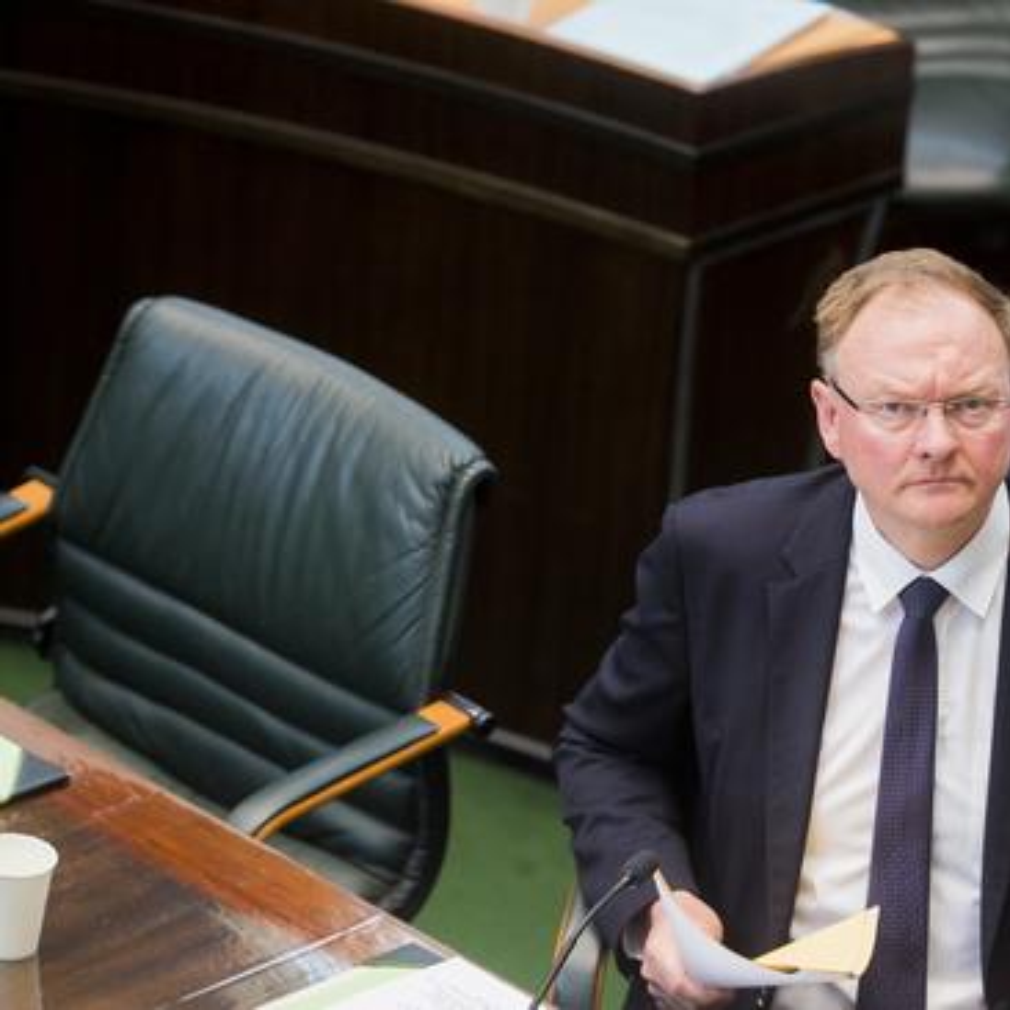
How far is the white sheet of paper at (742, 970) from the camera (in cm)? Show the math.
Edges: (653, 876), (839, 981)
Physical size ~ 18.2 cm
Size in pixels = sqrt((839 - 653)**2 + (981 - 876)**2) = 214 px
Focal length ~ 6490 px
Depth = focal length * physical size / size in pixels = 6490 * 18.2 / 214 = 552.0 cm
